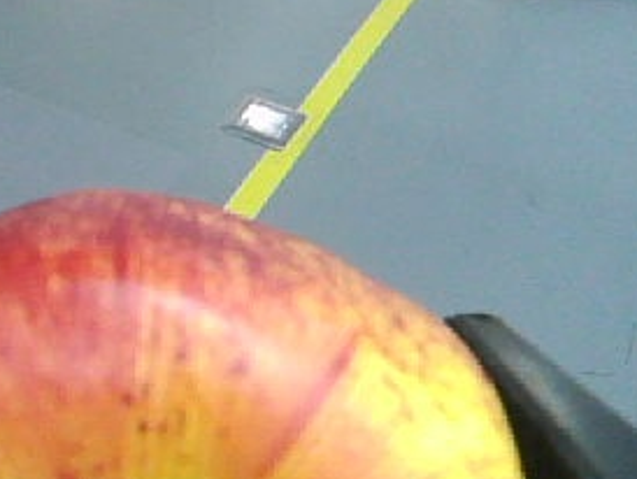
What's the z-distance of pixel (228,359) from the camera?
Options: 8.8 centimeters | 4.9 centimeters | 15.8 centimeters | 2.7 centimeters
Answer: 8.8 centimeters
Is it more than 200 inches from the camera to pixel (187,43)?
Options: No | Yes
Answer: No
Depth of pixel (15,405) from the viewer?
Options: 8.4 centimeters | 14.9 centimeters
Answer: 8.4 centimeters
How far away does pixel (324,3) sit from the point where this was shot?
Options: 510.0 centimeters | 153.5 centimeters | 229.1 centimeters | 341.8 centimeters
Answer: 229.1 centimeters
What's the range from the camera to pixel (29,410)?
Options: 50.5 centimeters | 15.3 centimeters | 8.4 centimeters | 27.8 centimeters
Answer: 8.4 centimeters
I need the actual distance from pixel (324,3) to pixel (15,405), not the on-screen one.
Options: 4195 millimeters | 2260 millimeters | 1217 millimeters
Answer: 2260 millimeters
